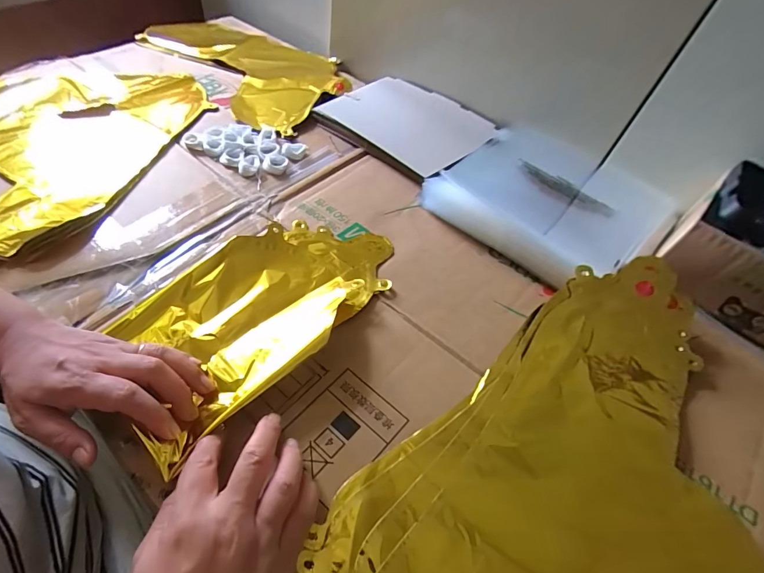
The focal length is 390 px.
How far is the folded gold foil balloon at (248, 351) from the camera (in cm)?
35.7
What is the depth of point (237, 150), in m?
0.486
